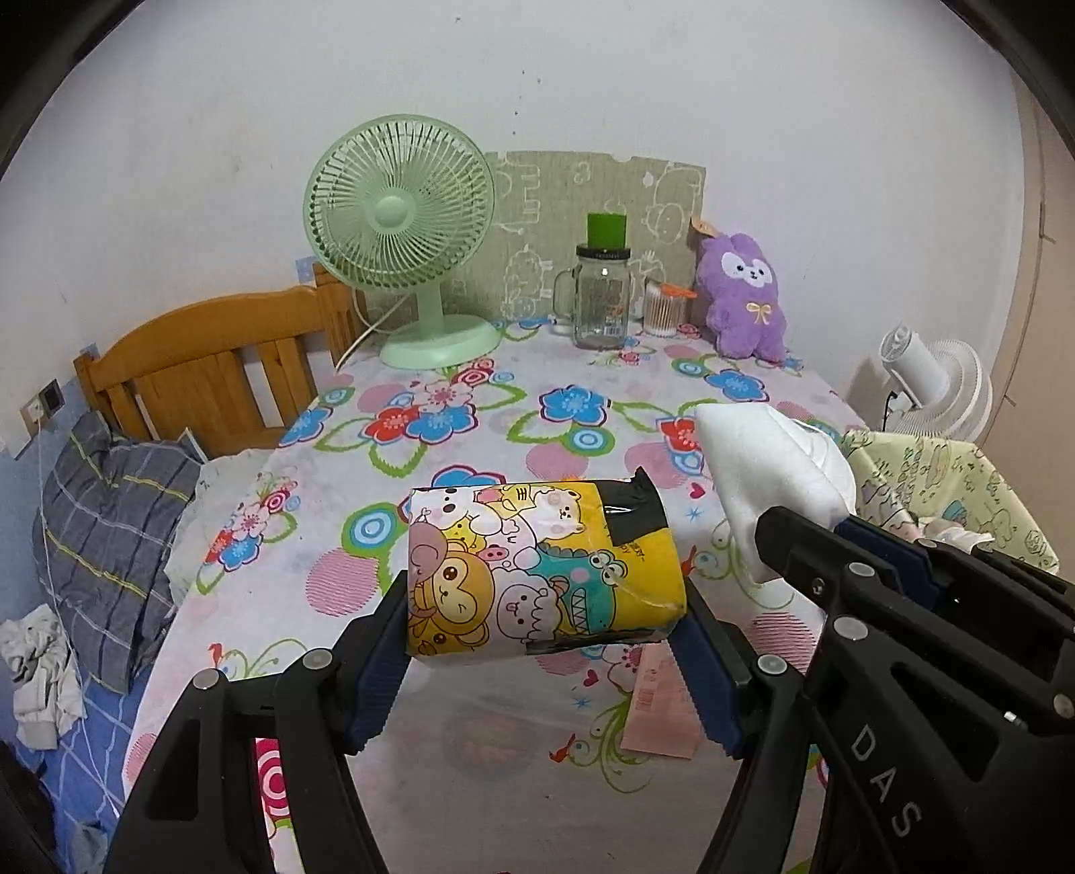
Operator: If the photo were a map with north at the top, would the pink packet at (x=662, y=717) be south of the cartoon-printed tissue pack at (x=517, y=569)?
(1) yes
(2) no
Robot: (1)
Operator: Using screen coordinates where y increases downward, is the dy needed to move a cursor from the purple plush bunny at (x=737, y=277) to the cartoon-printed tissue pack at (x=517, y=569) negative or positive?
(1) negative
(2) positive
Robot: (2)
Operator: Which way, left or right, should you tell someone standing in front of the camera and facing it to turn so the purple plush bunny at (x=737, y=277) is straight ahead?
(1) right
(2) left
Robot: (2)
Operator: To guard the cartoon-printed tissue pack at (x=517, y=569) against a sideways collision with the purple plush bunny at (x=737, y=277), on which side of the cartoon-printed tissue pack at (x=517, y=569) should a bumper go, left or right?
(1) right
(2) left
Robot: (1)
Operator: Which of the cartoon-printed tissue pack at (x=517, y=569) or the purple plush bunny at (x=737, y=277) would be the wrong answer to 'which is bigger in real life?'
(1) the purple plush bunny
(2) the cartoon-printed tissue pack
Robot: (2)
